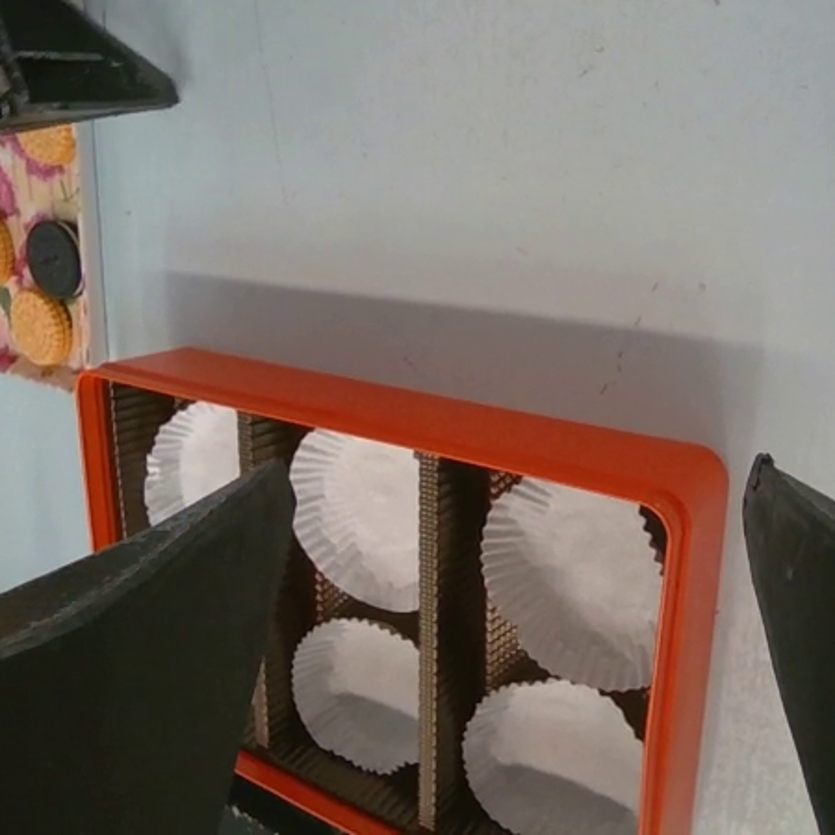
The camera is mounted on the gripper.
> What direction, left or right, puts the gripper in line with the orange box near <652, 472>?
right
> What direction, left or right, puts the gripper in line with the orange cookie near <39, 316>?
left
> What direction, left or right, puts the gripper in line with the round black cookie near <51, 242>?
left
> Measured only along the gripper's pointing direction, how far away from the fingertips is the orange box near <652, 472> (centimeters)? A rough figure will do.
7 centimeters
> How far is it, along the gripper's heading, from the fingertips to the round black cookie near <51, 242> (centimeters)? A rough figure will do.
28 centimeters
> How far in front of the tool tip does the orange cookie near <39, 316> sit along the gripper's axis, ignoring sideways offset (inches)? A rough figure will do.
10 inches
